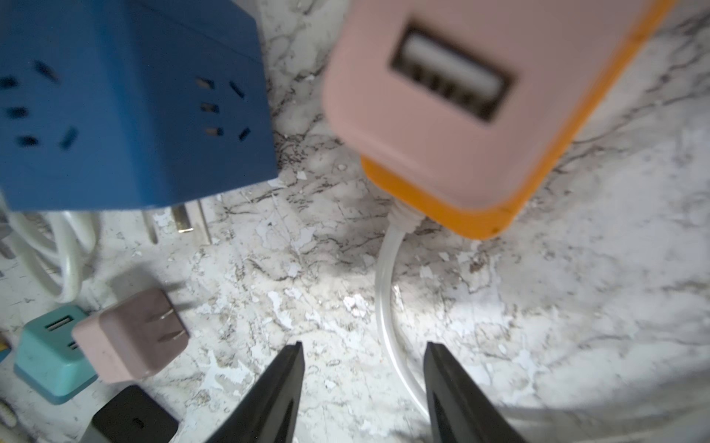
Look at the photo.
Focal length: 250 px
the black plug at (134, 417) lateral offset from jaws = left by 15.5 cm
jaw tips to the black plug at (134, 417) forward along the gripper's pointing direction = 3.3 cm
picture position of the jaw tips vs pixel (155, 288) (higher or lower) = lower
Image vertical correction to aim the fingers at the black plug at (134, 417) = down
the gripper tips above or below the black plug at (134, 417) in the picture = above
